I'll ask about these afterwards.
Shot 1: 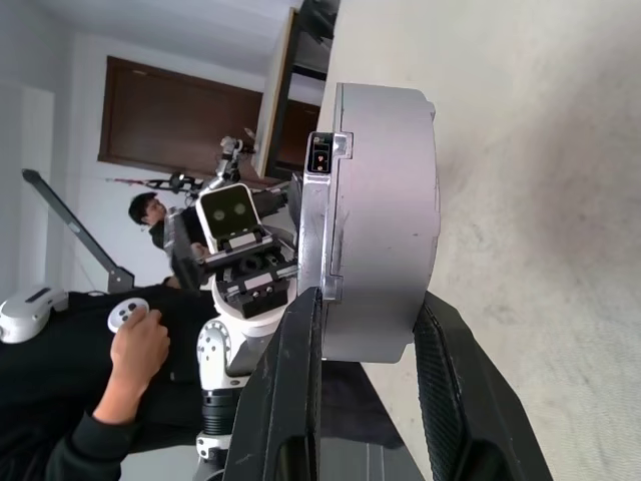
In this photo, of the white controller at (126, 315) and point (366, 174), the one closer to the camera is point (366, 174).
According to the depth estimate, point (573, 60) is 19.7 centimeters from the camera.
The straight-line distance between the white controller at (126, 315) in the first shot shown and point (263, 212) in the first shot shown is 48.5 centimeters.
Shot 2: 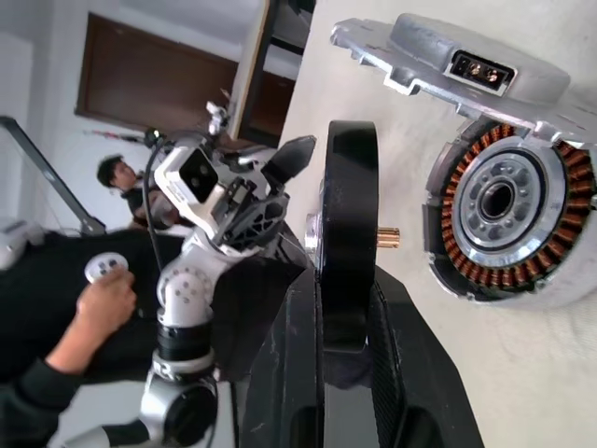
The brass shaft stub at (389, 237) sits 10.6 centimeters from the camera.
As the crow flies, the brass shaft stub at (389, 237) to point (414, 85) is 5.8 centimeters.
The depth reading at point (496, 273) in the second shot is 17.8 centimeters.
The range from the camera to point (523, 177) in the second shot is 16.8 centimeters.
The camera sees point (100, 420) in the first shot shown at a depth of 61.1 centimeters.
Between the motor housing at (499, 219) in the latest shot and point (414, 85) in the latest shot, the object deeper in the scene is the motor housing at (499, 219) in the latest shot.
